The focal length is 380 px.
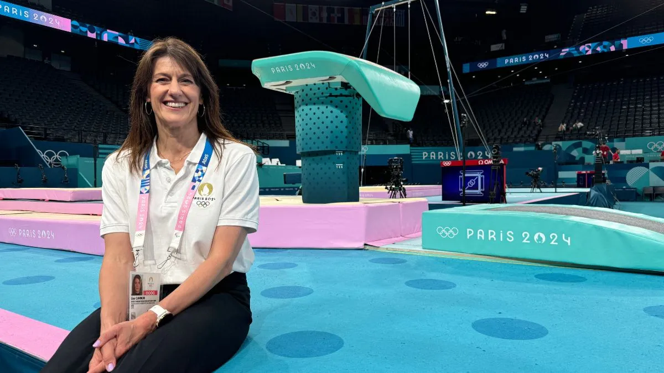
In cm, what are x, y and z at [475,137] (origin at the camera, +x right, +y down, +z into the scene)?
(680, -232, 1817)

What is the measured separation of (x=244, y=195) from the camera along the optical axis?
117 cm

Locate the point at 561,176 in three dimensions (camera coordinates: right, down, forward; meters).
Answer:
(7.83, -0.36, 13.05)

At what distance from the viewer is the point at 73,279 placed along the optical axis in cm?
229

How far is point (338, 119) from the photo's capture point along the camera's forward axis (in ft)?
11.1

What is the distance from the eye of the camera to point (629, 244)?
6.93 ft

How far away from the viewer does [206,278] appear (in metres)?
1.06

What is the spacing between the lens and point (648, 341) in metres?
1.25

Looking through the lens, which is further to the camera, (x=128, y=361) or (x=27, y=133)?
(x=27, y=133)

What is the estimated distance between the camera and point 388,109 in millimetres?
3223

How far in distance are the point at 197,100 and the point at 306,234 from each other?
2.10 m

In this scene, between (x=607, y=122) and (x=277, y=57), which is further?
(x=607, y=122)

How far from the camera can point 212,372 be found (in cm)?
109

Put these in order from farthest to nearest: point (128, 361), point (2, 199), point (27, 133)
point (27, 133) > point (2, 199) > point (128, 361)

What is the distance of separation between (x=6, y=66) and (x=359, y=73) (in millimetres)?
17051

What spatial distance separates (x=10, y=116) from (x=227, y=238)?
14.1 metres

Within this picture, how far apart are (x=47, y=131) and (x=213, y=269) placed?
13.4 meters

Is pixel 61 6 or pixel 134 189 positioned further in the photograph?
pixel 61 6

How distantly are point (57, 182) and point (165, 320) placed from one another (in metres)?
9.43

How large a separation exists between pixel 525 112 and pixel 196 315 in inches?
791

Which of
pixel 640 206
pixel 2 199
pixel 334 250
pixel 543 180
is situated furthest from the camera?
pixel 543 180

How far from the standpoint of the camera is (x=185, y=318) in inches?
38.7

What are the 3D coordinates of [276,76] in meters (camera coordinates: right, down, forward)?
(-0.48, -0.96, 3.32)
